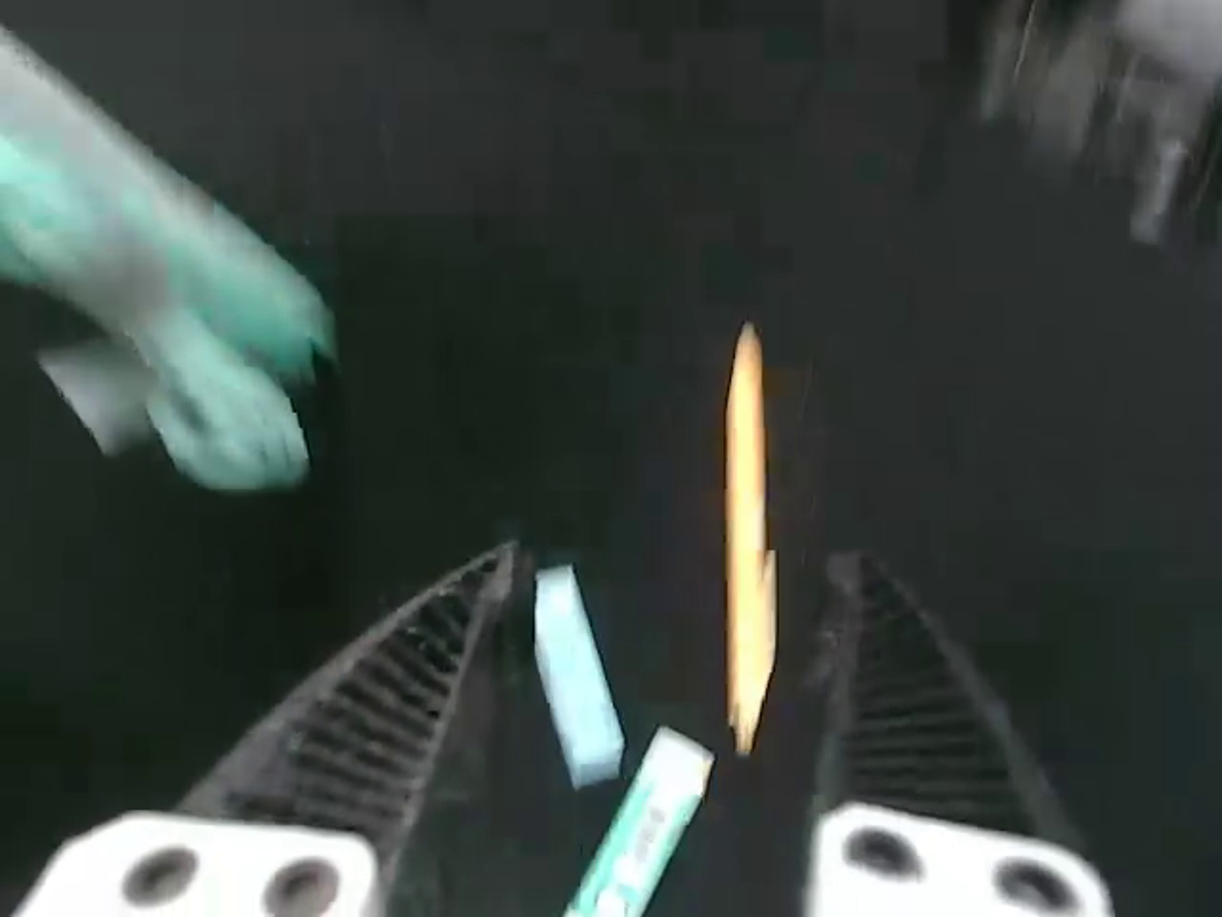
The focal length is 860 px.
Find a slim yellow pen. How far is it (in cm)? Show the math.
Position in the image: (747, 518)
Opposite edges: (750, 323), (750, 751)
Apparent size = 751 − 323 = 428 px
True size ≈ 15.8 cm
Distance = focal length × true size ÷ apparent size = 860 × 15.8 ÷ 428 = 31.7 cm
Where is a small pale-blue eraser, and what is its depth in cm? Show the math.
Position in the image: (575, 675)
Opposite edges: (541, 569), (603, 780)
Apparent size = √((603 − 541)² + (780 − 569)²) = 220 px
True size ≈ 7.1 cm
Distance = focal length × true size ÷ apparent size = 860 × 7.1 ÷ 220 = 27.8 cm
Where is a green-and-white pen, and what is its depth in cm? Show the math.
Position in the image: (638, 843)
Opposite edges: (613, 820), (674, 851)
Apparent size = √((674 − 613)² + (851 − 820)²) = 68 px
True size ≈ 2.2 cm
Distance = focal length × true size ÷ apparent size = 860 × 2.2 ÷ 68 = 27.8 cm
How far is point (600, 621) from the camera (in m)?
0.30
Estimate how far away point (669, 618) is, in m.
0.30
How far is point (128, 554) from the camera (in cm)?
27.7
